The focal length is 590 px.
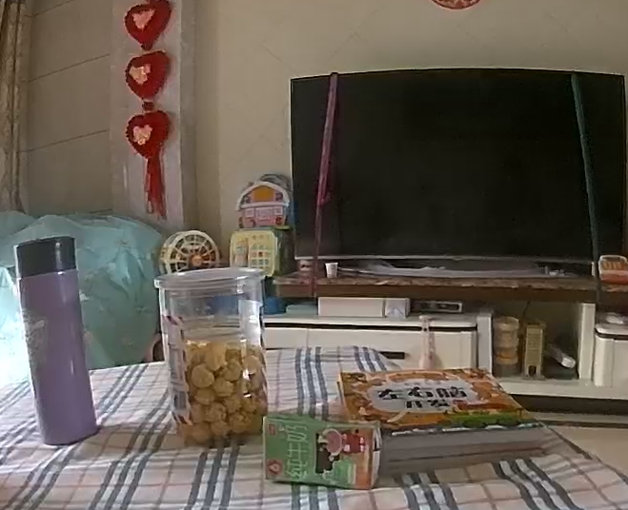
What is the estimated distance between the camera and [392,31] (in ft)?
7.356

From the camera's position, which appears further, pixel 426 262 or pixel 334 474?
pixel 426 262

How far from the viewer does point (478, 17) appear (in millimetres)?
2138

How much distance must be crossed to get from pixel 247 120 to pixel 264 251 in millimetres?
608

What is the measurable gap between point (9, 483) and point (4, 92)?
8.826 feet

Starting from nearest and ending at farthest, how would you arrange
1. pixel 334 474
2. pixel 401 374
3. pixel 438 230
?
pixel 334 474
pixel 401 374
pixel 438 230

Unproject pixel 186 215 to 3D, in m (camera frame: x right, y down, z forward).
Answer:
(-0.541, -0.182, 2.465)

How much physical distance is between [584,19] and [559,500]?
7.200 feet

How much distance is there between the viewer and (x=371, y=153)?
2082 millimetres

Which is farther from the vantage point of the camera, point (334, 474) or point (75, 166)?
point (75, 166)

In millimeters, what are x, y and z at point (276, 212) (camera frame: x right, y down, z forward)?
(-149, -173, 2361)

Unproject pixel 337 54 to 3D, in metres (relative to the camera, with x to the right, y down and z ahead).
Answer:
(0.077, -0.829, 2.312)

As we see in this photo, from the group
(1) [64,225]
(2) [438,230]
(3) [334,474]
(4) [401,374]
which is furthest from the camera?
(1) [64,225]

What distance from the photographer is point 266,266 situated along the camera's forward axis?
2219 millimetres

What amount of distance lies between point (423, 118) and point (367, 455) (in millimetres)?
1778

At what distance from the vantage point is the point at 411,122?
2.034 meters

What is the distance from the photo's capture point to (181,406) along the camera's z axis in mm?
505

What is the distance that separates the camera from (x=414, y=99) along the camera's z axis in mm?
2028

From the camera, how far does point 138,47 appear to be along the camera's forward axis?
2430mm

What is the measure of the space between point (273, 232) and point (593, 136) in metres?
1.212

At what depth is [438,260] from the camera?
2.041 metres

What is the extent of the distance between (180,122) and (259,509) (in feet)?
7.386

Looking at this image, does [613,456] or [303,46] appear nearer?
[613,456]
